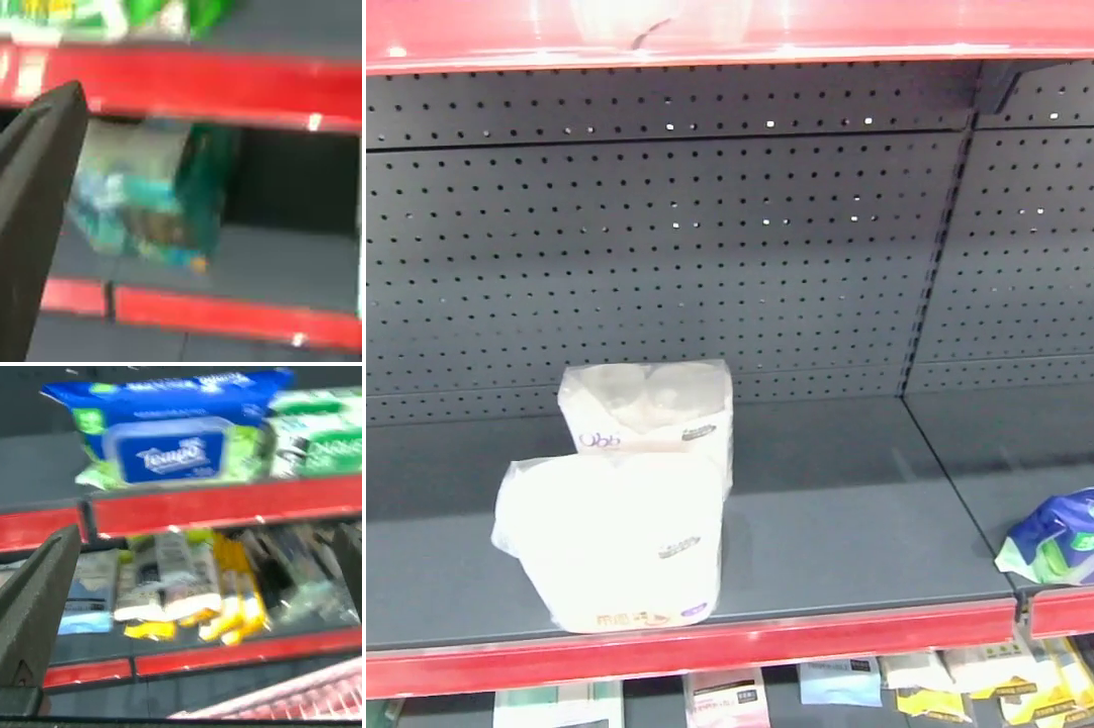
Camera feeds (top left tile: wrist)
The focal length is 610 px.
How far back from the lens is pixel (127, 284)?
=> 0.725 m
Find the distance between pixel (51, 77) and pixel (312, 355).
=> 0.742 m
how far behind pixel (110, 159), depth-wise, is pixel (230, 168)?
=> 0.149 m
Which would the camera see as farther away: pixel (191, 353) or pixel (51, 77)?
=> Pixel (191, 353)
